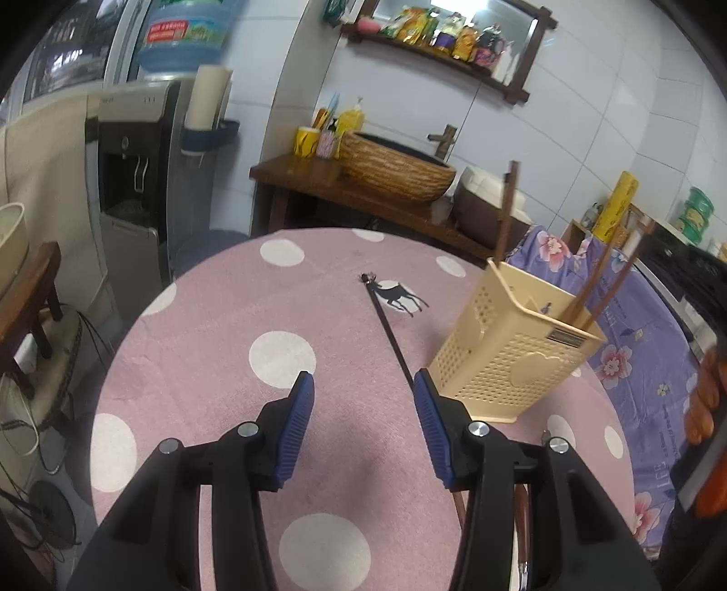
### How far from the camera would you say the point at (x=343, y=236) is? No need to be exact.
Approximately 0.50 metres.

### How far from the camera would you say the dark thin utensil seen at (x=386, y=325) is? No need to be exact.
Approximately 0.35 metres.

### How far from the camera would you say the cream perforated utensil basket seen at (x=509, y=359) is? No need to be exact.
Approximately 0.20 metres.

